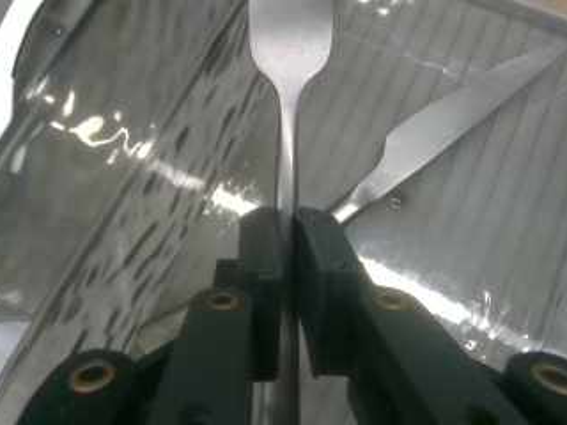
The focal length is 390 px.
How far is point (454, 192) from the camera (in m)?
0.17
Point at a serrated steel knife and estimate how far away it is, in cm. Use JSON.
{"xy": [459, 115], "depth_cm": 17.6}
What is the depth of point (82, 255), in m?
0.10
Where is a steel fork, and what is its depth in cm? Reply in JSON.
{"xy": [289, 54], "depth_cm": 9.2}
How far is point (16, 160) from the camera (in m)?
0.11
